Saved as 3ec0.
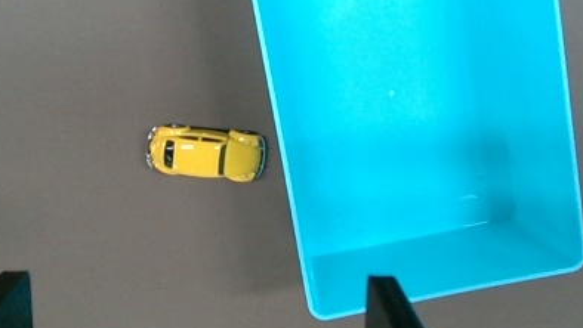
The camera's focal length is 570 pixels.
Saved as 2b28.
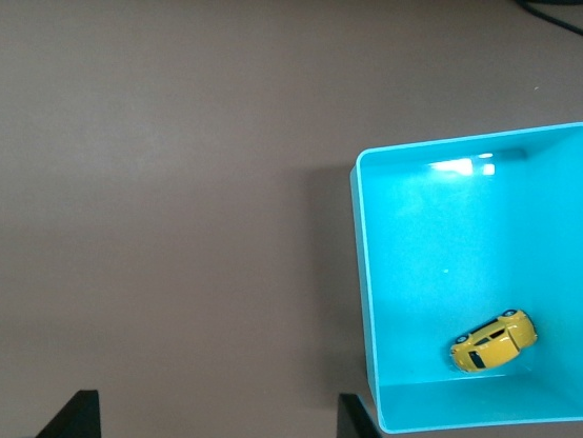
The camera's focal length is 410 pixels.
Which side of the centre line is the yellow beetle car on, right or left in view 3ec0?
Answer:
left
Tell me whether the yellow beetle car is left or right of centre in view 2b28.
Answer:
right
